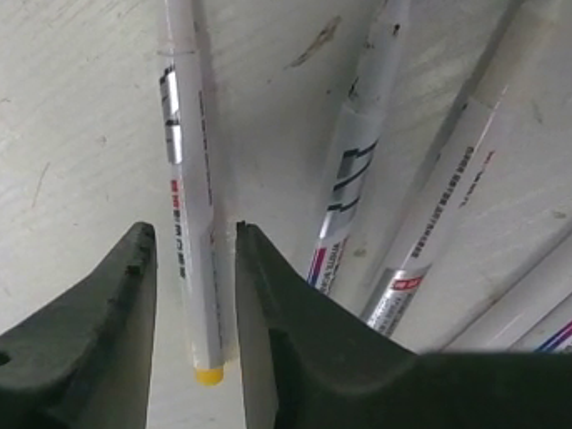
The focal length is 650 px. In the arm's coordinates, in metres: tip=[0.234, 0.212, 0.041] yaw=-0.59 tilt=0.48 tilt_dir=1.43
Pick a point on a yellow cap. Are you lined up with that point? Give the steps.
Yellow cap: pixel (205, 376)
Going straight down, the gripper lands at: (213, 198)
Error right in the image: about -0.002 m
Error up in the image: about -0.060 m
Image right, in the arm's axes = (cos(yaw), sin(yaw)) = (cos(-0.59), sin(-0.59)) = (0.831, -0.556)
Image up, in the arm's axes = (-sin(yaw), cos(yaw)) = (0.556, 0.831)
Move = error right * image right + error up * image up = -0.002 * (0.831, -0.556) + (-0.060) * (0.556, 0.831) = (-0.035, -0.049) m
New position = tip + move = (0.234, 0.212) + (-0.035, -0.049) = (0.199, 0.163) m
Distance to move = sqrt((-0.035)^2 + (-0.049)^2) = 0.060 m
Lined up (within 0.02 m)? 0.060 >= 0.02, so no
